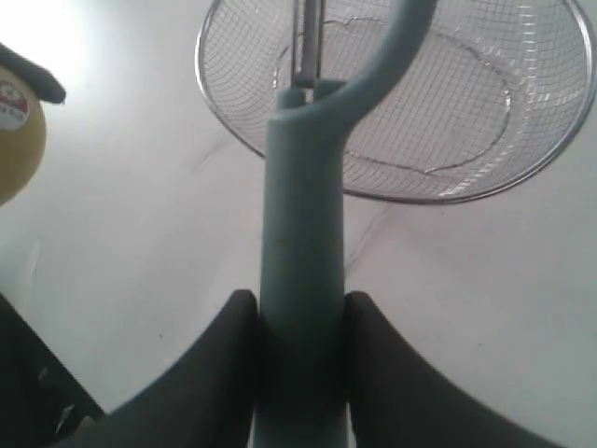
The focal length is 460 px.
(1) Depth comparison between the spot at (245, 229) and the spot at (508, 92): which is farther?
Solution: Farther: the spot at (245, 229)
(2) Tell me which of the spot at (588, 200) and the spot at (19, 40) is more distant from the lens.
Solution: the spot at (19, 40)
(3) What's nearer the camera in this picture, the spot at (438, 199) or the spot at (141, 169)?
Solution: Closer: the spot at (438, 199)
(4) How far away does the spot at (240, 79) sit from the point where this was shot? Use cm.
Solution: The depth is 44.7cm.
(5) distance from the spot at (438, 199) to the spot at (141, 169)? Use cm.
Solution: Close to 31.5cm.
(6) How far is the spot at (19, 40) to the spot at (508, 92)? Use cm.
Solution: It's about 61.3cm.
